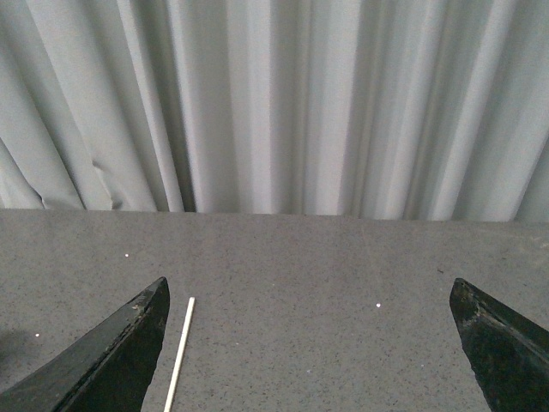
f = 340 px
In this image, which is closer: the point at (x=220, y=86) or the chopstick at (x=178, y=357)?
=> the chopstick at (x=178, y=357)
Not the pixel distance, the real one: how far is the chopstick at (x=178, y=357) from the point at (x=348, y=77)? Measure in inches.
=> My estimate is 19.2 in.
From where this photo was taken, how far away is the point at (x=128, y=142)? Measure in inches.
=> The depth is 24.9 in.
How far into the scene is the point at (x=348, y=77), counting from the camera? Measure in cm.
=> The camera is 56.4 cm from the point at (x=348, y=77).
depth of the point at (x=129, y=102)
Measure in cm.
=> Close to 60.4 cm.
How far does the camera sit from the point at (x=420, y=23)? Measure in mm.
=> Roughly 514 mm.
